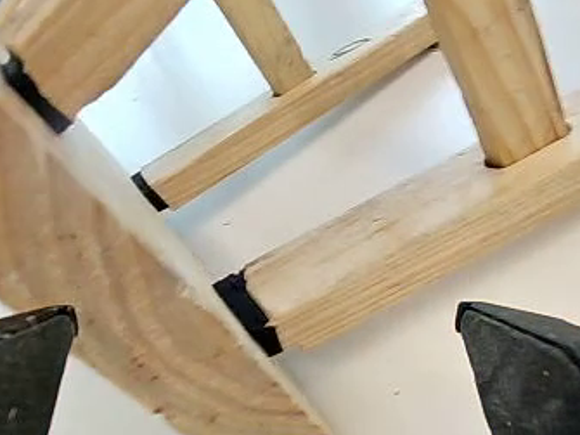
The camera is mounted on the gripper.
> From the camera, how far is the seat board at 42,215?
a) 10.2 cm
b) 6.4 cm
a
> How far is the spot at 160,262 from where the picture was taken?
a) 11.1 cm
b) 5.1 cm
a
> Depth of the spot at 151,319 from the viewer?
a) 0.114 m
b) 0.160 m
a
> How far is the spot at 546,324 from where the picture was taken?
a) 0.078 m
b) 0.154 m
a
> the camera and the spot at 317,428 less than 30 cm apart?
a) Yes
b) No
a
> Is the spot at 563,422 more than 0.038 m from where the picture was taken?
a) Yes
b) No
a
